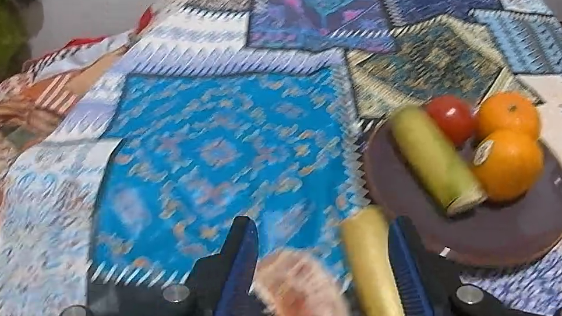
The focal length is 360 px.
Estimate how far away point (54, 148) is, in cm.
26.8
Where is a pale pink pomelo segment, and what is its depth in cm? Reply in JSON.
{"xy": [293, 283], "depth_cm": 22.0}
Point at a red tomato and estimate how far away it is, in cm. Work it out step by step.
Position in the image: (451, 112)
Endpoints: (437, 96), (470, 136)
Size in pixels = √((470 − 437)² + (136 − 96)²) = 52 px
Real size ≈ 4.8 cm
Distance from the camera = focal length × real size / size in pixels = 360 × 4.8 / 52 = 33.2 cm
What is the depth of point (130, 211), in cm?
23.9
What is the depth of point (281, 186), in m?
0.287
